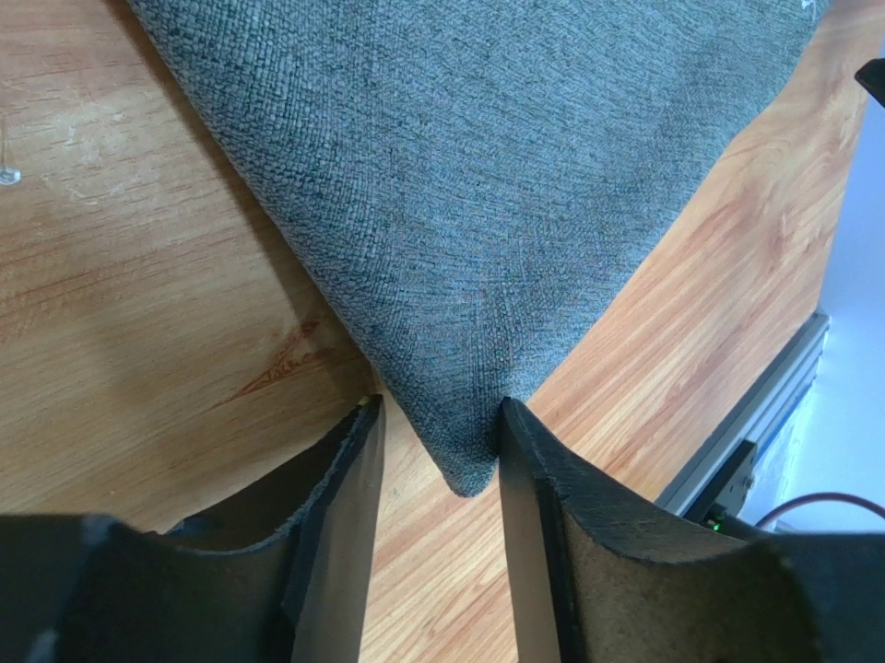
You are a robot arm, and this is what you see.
[INFO] the cloth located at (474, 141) lateral offset from jaws: 0.3 inches right
